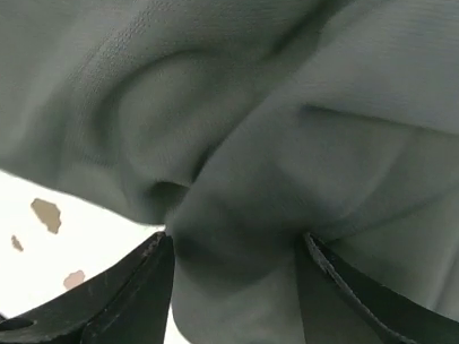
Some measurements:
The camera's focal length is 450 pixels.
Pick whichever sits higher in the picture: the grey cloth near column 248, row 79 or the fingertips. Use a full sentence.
The grey cloth near column 248, row 79 is higher in the picture.

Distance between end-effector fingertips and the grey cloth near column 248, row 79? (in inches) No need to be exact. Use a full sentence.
The distance from the fingertips to the grey cloth is 2 inches.

